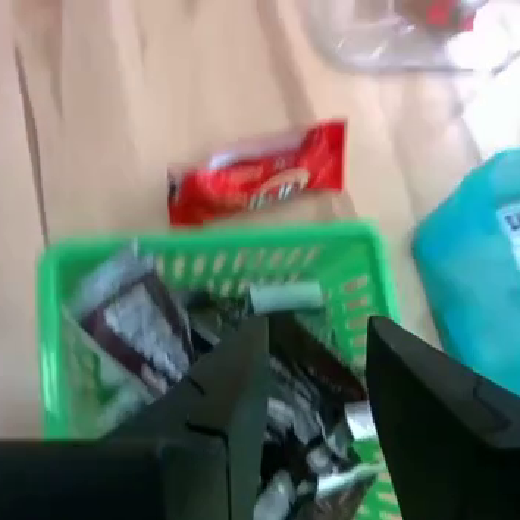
From one end to the other, the red candy bar at (279, 166) is roughly 8.1 cm.
In the real scene, the red candy bar at (279, 166) and the green basket at (215, 259) are separated by 6.6 cm, point to point.
